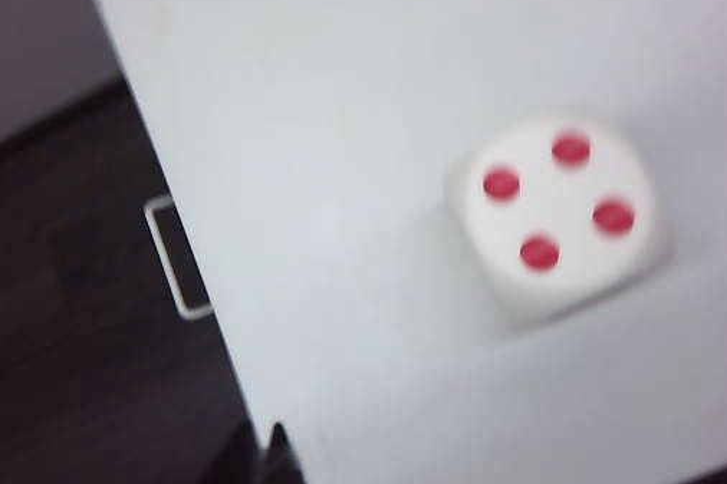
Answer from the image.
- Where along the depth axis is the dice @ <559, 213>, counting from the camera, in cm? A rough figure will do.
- 27 centimeters
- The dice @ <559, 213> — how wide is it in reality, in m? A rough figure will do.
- 0.08 meters
